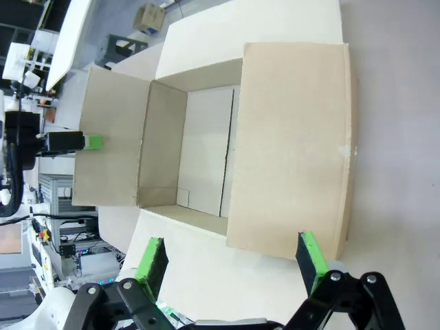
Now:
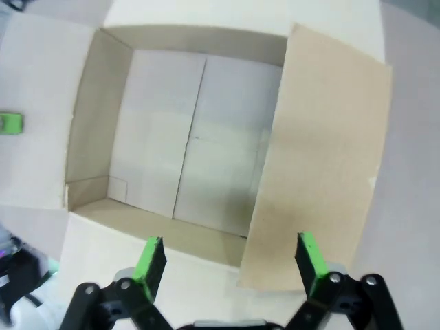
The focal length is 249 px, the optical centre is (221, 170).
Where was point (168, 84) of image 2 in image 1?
[210, 112]
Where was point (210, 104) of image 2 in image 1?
[240, 122]
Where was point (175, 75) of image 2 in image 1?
[214, 104]
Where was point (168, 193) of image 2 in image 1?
[216, 197]
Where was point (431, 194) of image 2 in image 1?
out of view
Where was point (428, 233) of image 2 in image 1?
out of view
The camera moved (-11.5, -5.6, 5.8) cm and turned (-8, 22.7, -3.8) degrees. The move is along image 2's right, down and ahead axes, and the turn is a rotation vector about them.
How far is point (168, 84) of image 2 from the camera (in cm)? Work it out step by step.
Same point in image 1: (210, 112)
Lens distortion: too large to triangulate
Depth by eye ≈ 37.5 cm
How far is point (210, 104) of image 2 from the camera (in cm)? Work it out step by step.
Same point in image 1: (240, 122)
Lens distortion: small
Corrected for the turn = (240, 122) rotated by (8, -22.7, 3.8) degrees = (142, 79)
Parallax in x = 142 - 210 = -68 px
Pixels from centre = 142 - 221 = -79 px
Depth = (focal length × move right - pixels from centre × move ahead) / parallax = (249 × (-11.5) - (-79) × 5.8) / (-68) = (-2863.5 - (-458.2)) / (-68) = -2405.3 / (-68) = 35.4 cm
